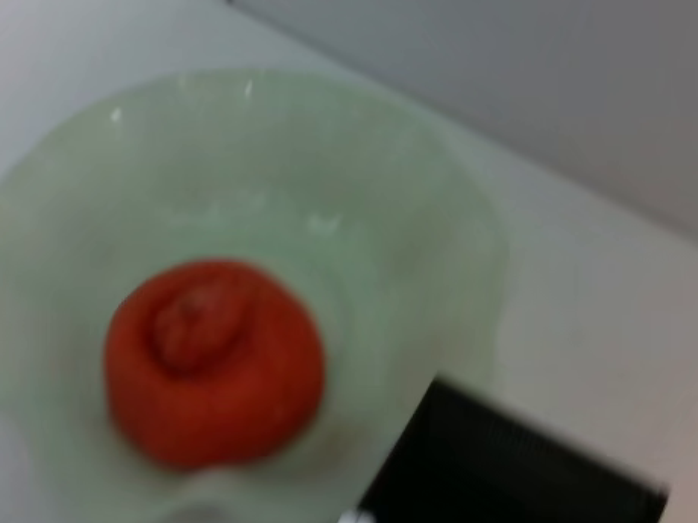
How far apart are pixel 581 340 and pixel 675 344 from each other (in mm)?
40

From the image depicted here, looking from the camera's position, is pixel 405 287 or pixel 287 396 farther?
pixel 405 287

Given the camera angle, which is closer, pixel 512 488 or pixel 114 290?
pixel 512 488

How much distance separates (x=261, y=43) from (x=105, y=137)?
5.54 inches

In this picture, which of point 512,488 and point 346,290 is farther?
point 346,290

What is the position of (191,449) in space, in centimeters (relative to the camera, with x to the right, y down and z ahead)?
(-5.7, 6.9, 33.6)

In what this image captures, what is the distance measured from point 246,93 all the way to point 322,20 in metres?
0.086

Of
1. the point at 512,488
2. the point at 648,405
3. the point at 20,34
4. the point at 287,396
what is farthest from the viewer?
the point at 20,34

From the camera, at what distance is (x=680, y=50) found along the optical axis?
36.7 cm

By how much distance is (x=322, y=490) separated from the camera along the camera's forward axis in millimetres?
343

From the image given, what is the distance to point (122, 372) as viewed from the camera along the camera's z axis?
339mm

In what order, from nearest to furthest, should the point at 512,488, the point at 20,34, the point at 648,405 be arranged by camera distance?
the point at 512,488 < the point at 648,405 < the point at 20,34

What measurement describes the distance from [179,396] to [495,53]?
21.7 centimetres

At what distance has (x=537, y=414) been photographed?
38.8 cm

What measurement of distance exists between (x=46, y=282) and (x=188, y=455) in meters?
0.107

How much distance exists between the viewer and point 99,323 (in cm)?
39.8

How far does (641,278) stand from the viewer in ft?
1.405

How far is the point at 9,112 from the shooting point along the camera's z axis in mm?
484

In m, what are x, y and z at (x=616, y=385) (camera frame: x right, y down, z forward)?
(0.114, 0.053, 0.396)

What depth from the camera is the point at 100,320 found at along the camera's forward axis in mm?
399

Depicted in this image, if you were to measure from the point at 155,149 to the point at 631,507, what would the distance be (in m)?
0.261

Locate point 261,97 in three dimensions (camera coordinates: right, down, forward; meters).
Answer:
(-0.041, -0.078, 0.432)

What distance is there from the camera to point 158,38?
517 millimetres
